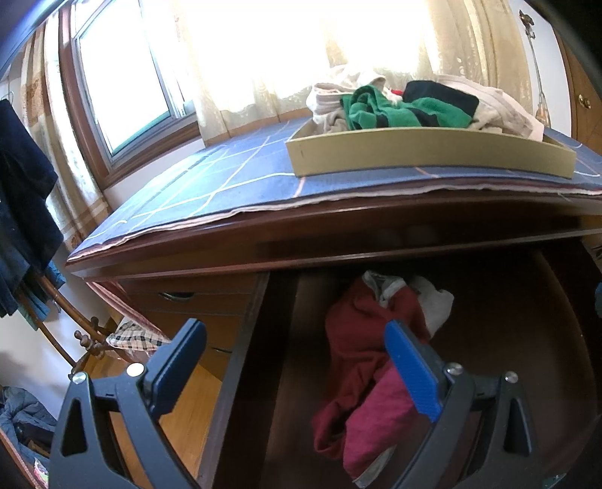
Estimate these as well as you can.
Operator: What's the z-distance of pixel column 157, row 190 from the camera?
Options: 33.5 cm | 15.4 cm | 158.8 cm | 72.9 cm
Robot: 33.5 cm
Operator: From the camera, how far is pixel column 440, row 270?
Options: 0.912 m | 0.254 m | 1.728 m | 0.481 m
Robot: 0.254 m
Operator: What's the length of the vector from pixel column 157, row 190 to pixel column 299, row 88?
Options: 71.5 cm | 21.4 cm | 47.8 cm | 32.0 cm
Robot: 47.8 cm
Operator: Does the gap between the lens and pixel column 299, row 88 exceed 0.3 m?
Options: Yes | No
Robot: Yes
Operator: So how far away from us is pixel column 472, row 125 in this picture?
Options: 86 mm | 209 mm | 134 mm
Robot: 134 mm
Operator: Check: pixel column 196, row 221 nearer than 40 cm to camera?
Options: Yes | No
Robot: Yes
